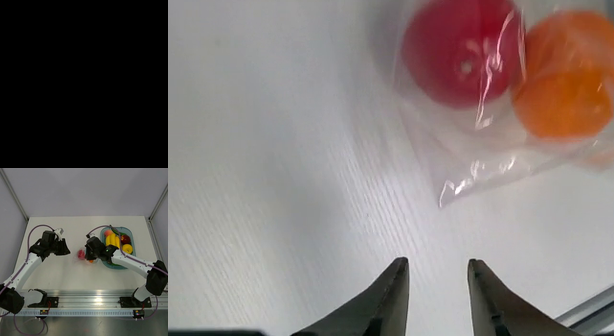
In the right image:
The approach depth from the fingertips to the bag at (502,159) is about 16.2 cm.
